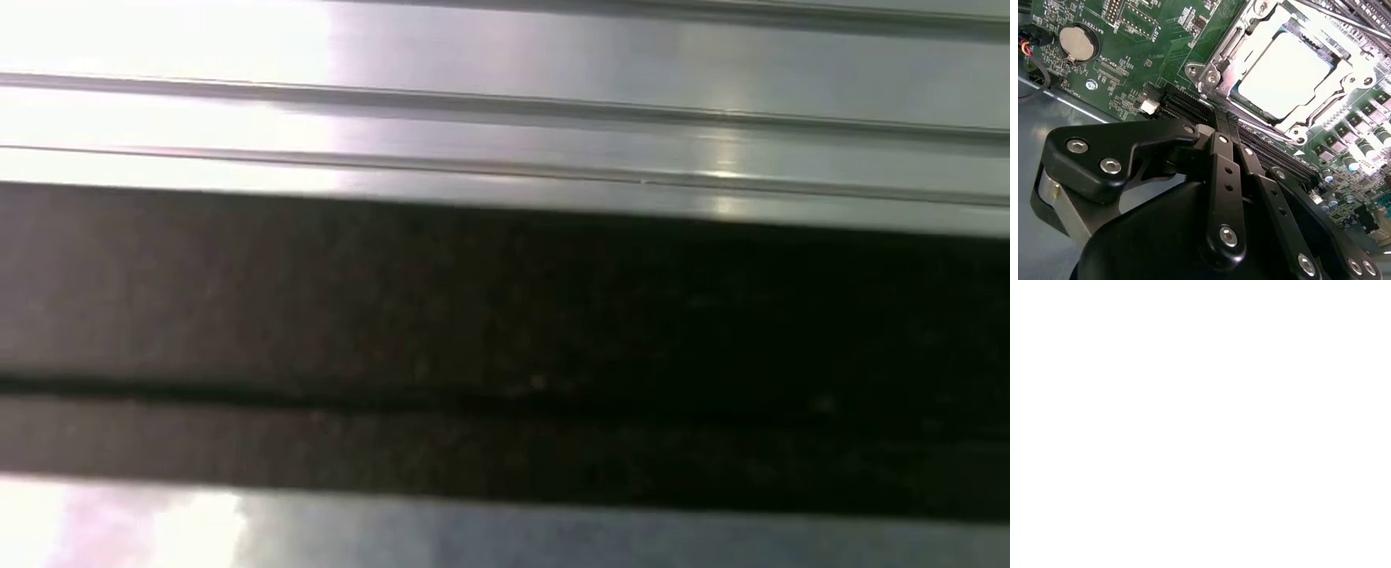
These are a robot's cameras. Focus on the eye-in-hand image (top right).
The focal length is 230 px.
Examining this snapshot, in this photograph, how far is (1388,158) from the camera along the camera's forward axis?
17.6cm

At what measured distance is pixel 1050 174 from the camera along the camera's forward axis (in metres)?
0.07

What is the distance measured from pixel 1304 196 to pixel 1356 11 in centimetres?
10.0

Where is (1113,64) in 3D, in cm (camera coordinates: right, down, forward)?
(-5.8, -4.8, 14.7)

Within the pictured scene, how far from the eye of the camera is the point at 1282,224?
0.08m

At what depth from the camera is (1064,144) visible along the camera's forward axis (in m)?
0.07

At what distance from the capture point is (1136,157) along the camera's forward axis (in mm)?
88

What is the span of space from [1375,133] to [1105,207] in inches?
7.09

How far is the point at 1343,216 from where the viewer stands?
8.69 inches

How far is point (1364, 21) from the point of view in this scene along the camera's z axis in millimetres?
122

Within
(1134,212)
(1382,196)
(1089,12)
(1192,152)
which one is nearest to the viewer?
(1134,212)

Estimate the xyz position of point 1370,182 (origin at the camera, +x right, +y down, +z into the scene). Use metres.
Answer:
(0.138, 0.035, 0.192)

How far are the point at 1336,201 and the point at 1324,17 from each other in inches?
6.29

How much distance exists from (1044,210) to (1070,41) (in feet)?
0.34

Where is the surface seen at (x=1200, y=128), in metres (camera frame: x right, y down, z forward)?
(-0.002, -0.006, 0.129)

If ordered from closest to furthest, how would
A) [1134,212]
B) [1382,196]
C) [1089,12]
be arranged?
[1134,212]
[1089,12]
[1382,196]

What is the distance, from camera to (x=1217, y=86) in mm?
145

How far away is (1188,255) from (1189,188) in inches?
1.02

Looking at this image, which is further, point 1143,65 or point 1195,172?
point 1143,65

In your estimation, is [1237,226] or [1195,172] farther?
[1195,172]

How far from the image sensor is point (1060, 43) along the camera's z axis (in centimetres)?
14.0

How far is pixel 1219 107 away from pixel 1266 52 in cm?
4.7

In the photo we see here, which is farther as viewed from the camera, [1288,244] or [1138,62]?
[1138,62]
